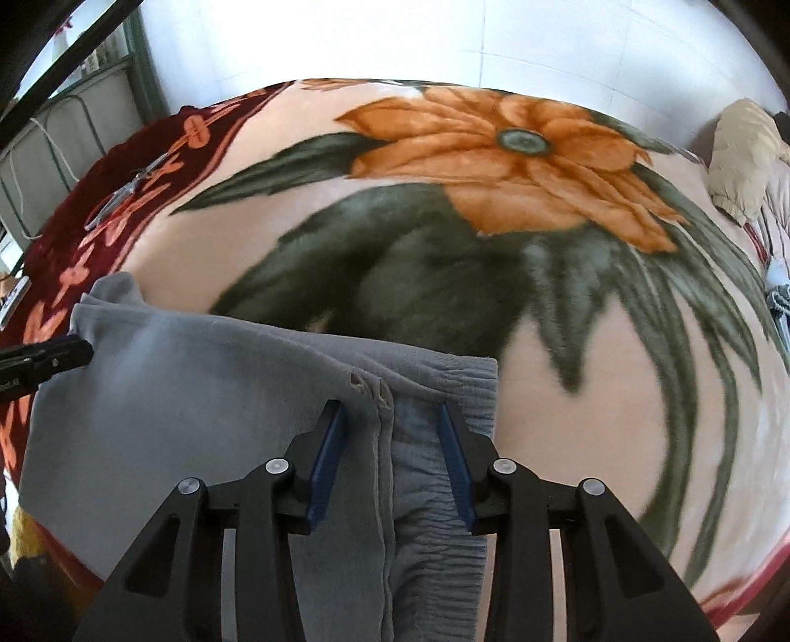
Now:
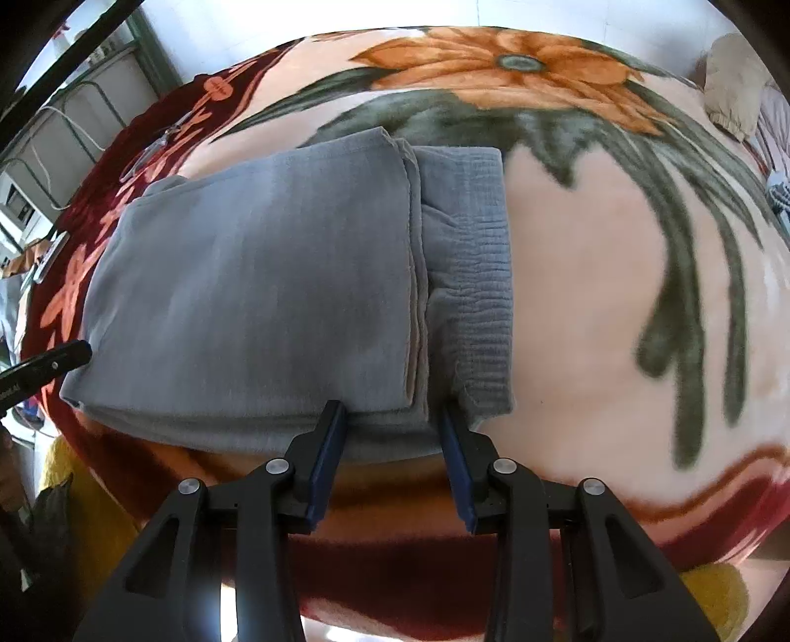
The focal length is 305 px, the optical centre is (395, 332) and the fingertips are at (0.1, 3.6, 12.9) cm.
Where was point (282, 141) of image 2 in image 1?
[235, 247]
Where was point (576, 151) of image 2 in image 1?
[591, 318]
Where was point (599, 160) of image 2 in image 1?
[616, 329]
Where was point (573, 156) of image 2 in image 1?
[587, 329]
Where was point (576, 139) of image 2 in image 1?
[591, 291]
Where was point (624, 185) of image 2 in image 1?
[639, 370]
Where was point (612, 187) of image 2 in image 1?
[624, 379]
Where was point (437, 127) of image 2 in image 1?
[424, 269]
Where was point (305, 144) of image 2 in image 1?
[260, 269]
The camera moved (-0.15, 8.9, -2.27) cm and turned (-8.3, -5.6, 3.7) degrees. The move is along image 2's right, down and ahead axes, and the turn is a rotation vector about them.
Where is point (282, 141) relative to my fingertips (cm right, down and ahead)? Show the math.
Match in image 1: (235, 247)
Lens distortion: too large to triangulate
Depth ≈ 22.4 cm
Right of the camera ≈ -10.3 cm
Down from the camera ≈ -17.4 cm
From the fingertips = (right, down, depth) - fingertips = (-10.3, -17.4, 22.4) - (0.1, 3.6, 12.9) = (-10.4, -21.0, 9.5) cm
Would the fingertips close on that exact spot? no
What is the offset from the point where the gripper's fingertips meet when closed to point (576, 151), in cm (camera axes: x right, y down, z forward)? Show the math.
Match in image 1: (591, 318)
Lens distortion: too large to triangulate
Depth ≈ 15.6 cm
Right of the camera ≈ 12.6 cm
Down from the camera ≈ -12.5 cm
From the fingertips = (right, down, depth) - fingertips = (12.6, -12.5, 15.6) - (0.1, 3.6, 12.9) = (12.5, -16.1, 2.7) cm
Would the fingertips close on that exact spot? no
